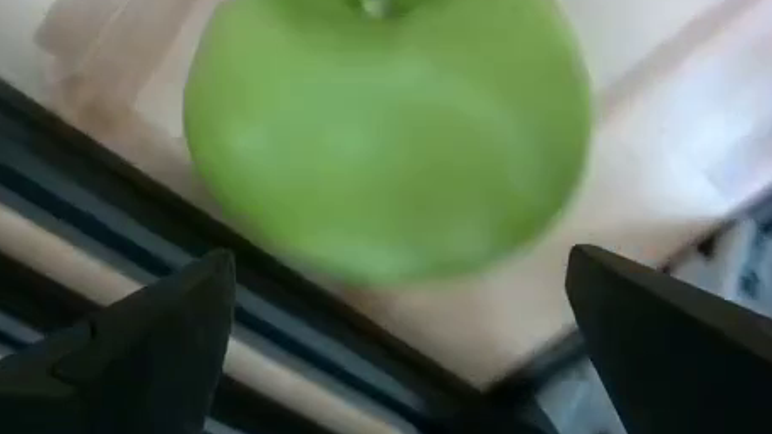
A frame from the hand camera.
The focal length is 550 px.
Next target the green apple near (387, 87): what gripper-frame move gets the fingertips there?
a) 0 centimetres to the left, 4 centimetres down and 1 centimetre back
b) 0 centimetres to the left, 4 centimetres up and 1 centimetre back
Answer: b
